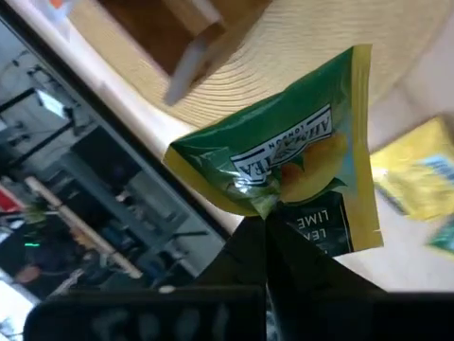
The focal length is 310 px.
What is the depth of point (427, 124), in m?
0.173
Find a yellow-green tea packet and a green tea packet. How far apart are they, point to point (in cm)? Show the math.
Yellow-green tea packet: at (432, 178), depth ~ 19.6 cm
Green tea packet: at (275, 160), depth ~ 9.3 cm
Difference in the image plane ~ 11.4 cm
Depth difference = 19.6 - 9.3 = 10.3 cm
Total distance = sqrt(difference in the image plane**2 + depth difference**2) = sqrt(11.4**2 + 10.3**2) = 15.4 cm
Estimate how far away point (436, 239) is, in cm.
23.4
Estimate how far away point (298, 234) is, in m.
0.086
